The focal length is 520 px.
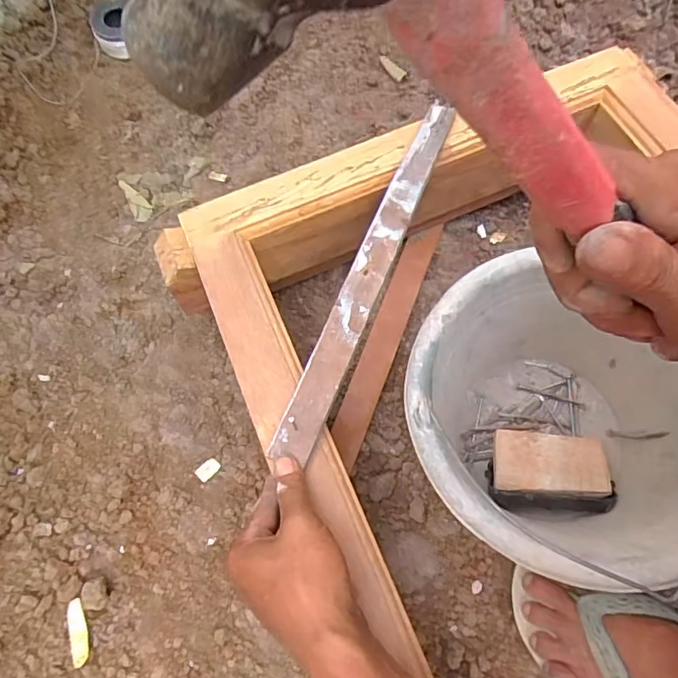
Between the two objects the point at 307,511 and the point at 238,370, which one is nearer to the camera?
the point at 307,511

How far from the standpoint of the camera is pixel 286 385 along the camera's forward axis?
0.430 metres

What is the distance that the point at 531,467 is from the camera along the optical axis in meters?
0.489

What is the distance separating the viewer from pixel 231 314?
459mm

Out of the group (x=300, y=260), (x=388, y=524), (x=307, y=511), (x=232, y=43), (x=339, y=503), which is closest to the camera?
(x=232, y=43)

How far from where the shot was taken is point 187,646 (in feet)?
1.548

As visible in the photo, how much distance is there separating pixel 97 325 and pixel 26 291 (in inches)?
4.42

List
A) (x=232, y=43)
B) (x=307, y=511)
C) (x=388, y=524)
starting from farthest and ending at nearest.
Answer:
(x=388, y=524), (x=307, y=511), (x=232, y=43)

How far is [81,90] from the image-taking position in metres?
0.798

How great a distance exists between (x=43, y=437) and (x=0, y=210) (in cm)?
32.5

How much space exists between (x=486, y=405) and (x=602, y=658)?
0.772ft

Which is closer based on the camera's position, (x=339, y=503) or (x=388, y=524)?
(x=339, y=503)

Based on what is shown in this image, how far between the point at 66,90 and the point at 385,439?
2.342 feet

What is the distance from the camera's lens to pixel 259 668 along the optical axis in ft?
1.504

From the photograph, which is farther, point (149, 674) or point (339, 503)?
point (149, 674)

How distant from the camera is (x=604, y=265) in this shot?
183 millimetres

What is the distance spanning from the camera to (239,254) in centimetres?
48.4

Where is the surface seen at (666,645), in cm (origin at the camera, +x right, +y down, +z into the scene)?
(24.7, 23.2, 39.3)

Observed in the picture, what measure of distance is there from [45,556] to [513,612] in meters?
0.449

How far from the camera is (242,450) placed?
560 millimetres

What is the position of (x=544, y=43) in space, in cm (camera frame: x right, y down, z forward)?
(30.5, -43.8, 77.3)

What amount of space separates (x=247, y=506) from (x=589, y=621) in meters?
0.323

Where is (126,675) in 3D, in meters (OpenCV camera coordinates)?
(-0.189, 0.300, 0.463)
